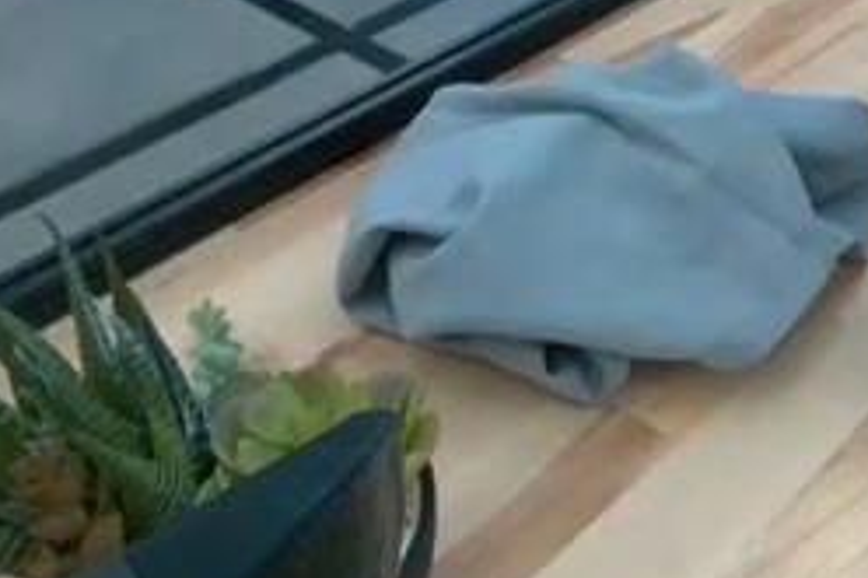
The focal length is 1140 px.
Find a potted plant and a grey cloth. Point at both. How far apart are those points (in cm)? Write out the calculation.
Potted plant: at (120, 436), depth ≈ 27.8 cm
Grey cloth: at (617, 211), depth ≈ 42.7 cm
Difference across the image ≈ 14.0 cm
Depth difference = 42.7 - 27.8 = 14.9 cm
Distance = √(difference across the image² + depth difference²) = √(14.0² + 14.9²) = 20.4 cm
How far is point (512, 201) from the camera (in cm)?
41.5
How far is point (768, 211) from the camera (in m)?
0.43
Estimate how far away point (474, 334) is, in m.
0.41
